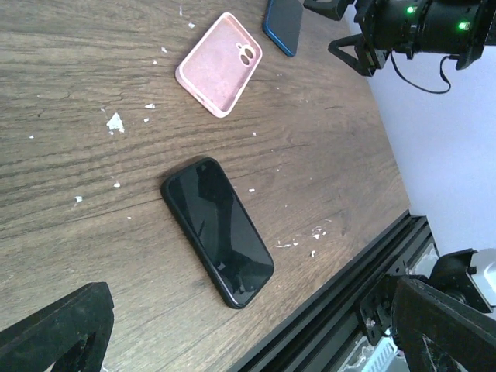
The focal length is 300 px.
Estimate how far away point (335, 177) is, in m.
0.51
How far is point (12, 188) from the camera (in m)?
0.21
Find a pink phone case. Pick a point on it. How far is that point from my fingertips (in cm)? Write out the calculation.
Where the fingertips would meet: pixel (253, 299), depth ≈ 9.5 cm
Pink phone case: pixel (215, 71), depth ≈ 37.4 cm
Forward = object depth - fingertip depth = 37.4 - 9.5 = 27.9 cm
Right of the fingertips ≈ -4.4 cm
Down from the fingertips ≈ -17.9 cm
Distance = √(forward² + right² + down²) = √(27.9² + (-4.4)² + (-17.9)²) = 33.4 cm
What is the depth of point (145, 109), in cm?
29.9
